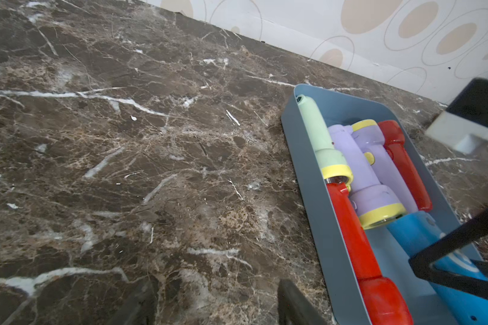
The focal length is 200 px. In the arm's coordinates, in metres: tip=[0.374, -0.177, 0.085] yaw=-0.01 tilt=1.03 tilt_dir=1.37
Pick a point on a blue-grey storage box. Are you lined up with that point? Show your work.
Blue-grey storage box: at (390, 257)
Spot straight below the gripper: (187, 297)
Gap right in the picture ≈ 0.234 m
Gap up in the picture ≈ 0.038 m
Picture right, in the arm's axes = (cos(yaw), sin(yaw)) = (cos(-0.01), sin(-0.01)) = (1.000, -0.010)
Picture up, in the arm's axes = (-sin(yaw), cos(yaw)) = (0.010, 1.000)
Move = gap right · picture right + gap up · picture up = 0.234 · (1.000, -0.010) + 0.038 · (0.010, 1.000) = (0.234, 0.036) m
New position = tip + move = (0.374, -0.177) + (0.234, 0.036) = (0.608, -0.141) m
Distance to move = √(0.234² + 0.036²) = 0.237 m
Lined up (within 0.02 m)? 0.237 ≥ 0.02, so no
